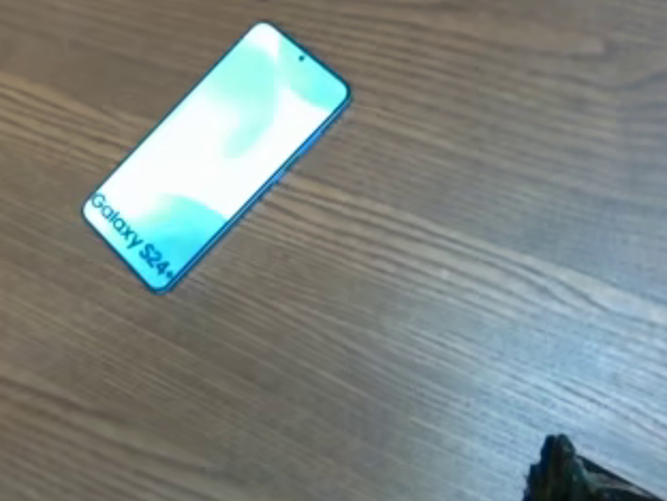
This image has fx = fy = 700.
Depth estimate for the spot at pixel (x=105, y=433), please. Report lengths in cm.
The z-distance from the camera to the spot at pixel (x=105, y=433) is 37.8 cm.
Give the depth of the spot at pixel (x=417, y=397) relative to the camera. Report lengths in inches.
The spot at pixel (x=417, y=397) sits 14.5 in from the camera.
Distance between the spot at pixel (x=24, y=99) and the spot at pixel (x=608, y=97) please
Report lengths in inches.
The spot at pixel (x=608, y=97) lies at a distance from the spot at pixel (x=24, y=99) of about 13.3 in.
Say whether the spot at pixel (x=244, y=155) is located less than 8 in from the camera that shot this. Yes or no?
No.
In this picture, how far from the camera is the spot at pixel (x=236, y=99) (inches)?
The spot at pixel (x=236, y=99) sits 15.6 in from the camera.
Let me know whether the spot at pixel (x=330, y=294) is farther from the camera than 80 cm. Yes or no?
No.
